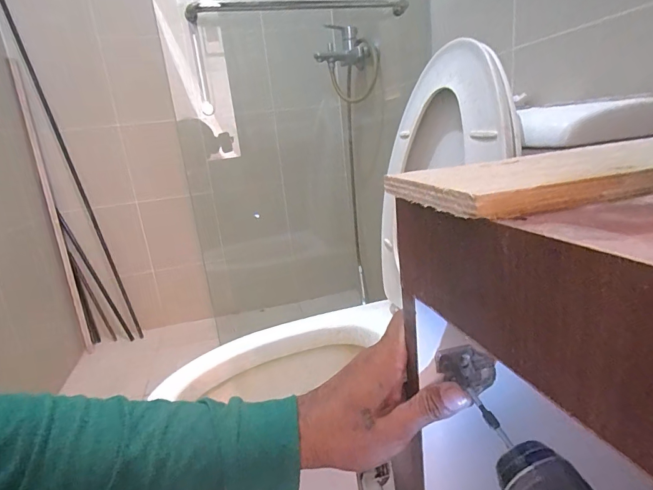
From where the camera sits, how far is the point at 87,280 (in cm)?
162.0

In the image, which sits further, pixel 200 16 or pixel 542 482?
pixel 200 16

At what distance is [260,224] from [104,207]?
62.8 cm

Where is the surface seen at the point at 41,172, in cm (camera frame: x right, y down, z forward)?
(-105.5, -27.0, 146.7)

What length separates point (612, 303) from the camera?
0.431ft

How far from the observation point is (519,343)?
0.595 ft

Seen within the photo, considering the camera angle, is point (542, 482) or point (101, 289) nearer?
point (542, 482)

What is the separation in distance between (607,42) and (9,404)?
77.6 centimetres

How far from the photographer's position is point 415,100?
65.4 cm

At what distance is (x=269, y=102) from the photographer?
1.64 m

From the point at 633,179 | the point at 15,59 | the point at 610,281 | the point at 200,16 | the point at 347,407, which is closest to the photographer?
the point at 610,281

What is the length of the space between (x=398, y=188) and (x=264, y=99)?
152.0cm

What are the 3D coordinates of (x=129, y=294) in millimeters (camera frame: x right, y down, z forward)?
(-842, 212, 1695)

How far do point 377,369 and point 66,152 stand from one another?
1.65 m

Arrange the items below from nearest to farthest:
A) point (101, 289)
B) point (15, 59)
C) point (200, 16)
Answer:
point (200, 16), point (15, 59), point (101, 289)

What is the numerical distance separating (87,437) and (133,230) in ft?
5.04

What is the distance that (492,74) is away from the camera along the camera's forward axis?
18.57 inches

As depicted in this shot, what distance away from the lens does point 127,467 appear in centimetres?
26.7

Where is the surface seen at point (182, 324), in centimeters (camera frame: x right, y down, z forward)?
(-65.9, 36.2, 181.7)

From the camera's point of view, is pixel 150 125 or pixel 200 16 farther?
pixel 150 125

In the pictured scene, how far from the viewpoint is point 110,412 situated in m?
0.29

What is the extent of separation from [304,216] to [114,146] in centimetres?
79.3

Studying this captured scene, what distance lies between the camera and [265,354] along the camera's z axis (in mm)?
730
